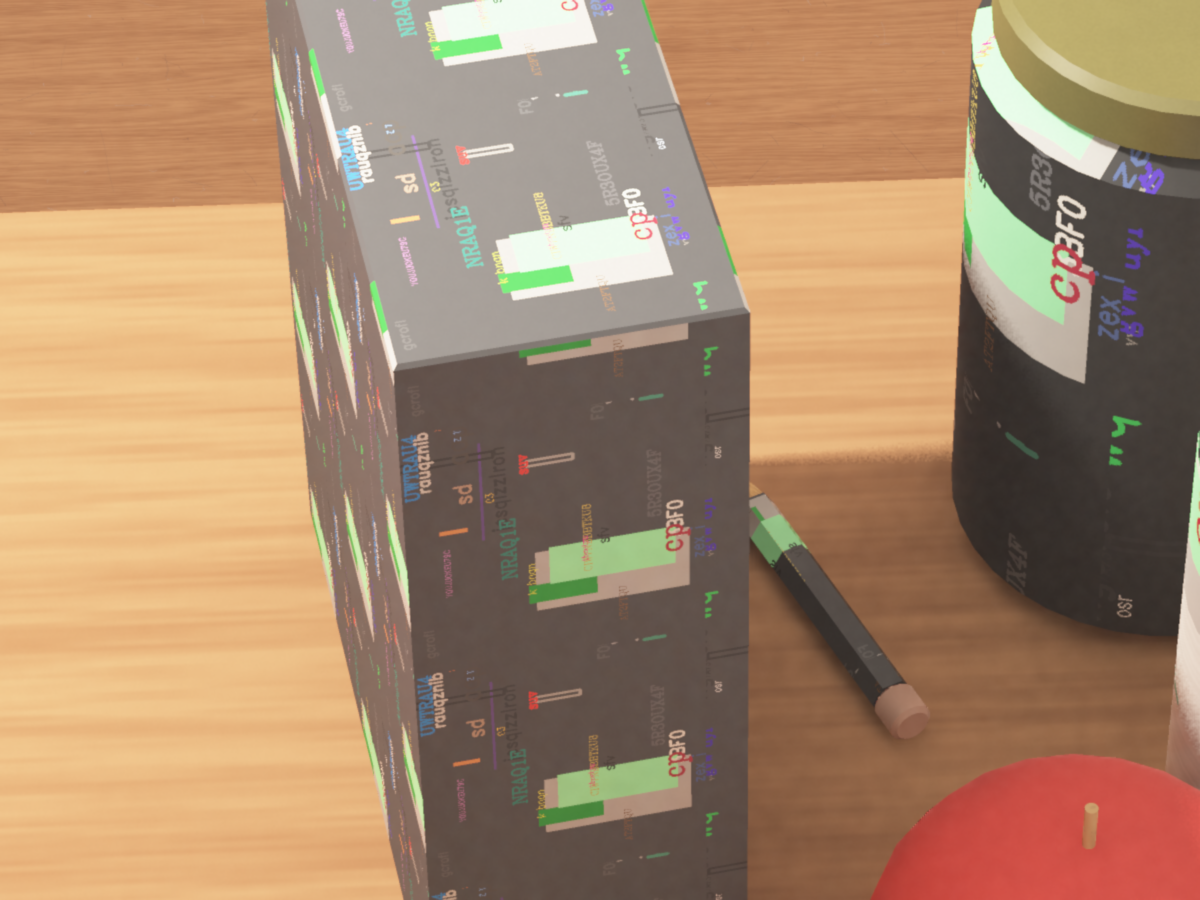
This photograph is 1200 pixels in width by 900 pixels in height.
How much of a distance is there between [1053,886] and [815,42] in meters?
1.667

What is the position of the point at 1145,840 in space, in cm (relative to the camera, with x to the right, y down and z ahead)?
(10.0, 7.2, 90.7)

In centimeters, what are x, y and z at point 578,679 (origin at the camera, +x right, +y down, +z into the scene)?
(-0.4, 4.2, 90.1)

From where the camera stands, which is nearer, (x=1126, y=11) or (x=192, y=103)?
(x=1126, y=11)

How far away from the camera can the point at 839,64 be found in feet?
8.297

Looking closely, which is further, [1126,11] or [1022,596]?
[1022,596]

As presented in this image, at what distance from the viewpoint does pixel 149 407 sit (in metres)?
1.096

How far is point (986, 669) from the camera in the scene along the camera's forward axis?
3.405ft

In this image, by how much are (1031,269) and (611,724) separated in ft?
0.453

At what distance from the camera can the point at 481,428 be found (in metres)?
0.849

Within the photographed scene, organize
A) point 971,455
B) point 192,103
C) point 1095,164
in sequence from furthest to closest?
1. point 192,103
2. point 971,455
3. point 1095,164

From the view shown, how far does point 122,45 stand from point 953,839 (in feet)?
5.538

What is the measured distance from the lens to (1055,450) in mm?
1007

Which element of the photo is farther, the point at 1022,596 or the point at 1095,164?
the point at 1022,596

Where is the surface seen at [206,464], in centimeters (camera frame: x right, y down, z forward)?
(-8.7, 0.3, 108.4)

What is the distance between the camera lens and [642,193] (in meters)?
0.863

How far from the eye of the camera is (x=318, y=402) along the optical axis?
1.001 metres

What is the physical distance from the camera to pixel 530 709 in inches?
35.58

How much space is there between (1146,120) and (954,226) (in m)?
0.195

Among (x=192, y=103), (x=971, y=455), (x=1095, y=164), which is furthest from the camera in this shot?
(x=192, y=103)

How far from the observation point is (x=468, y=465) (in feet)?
2.804

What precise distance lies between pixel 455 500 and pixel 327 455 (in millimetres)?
144

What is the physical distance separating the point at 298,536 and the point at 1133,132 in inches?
8.82
